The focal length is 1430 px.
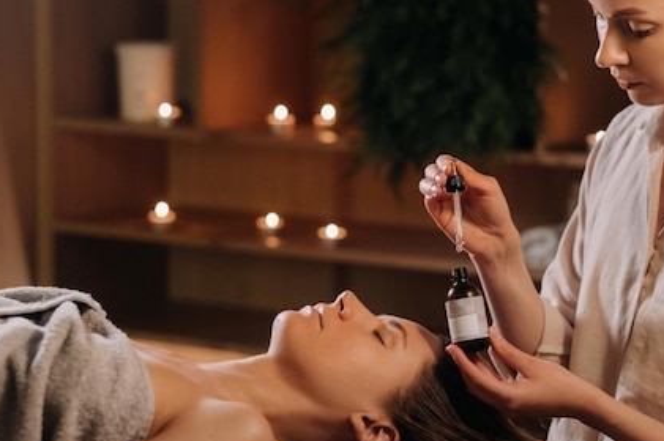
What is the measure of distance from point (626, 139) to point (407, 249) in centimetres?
161

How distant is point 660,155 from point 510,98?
135 cm

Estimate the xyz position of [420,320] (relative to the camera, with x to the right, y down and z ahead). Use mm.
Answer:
(257, 291, 4150)

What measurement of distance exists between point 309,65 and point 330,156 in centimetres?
28

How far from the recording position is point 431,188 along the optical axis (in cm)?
207

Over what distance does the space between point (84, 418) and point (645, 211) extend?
88 cm

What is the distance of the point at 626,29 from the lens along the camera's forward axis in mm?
1844

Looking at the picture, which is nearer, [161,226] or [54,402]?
[54,402]

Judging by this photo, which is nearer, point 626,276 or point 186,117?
point 626,276

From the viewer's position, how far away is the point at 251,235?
13.0 ft

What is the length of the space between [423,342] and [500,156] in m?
1.56

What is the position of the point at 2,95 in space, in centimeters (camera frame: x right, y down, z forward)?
(-96, -37, 420)

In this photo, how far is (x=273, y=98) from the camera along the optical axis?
13.7ft

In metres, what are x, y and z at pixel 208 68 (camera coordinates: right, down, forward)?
(-0.34, -0.42, 3.94)

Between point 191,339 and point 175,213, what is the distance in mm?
501

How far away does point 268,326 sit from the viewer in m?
4.13

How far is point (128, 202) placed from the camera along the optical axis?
4.39 metres

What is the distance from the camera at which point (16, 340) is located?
5.53ft

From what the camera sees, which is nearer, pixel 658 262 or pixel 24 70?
pixel 658 262

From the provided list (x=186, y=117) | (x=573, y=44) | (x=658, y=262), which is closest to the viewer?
(x=658, y=262)

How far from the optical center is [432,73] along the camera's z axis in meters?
3.43

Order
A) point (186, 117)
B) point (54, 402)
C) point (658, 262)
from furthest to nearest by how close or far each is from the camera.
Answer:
point (186, 117)
point (658, 262)
point (54, 402)

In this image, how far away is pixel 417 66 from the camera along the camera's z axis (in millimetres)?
3450
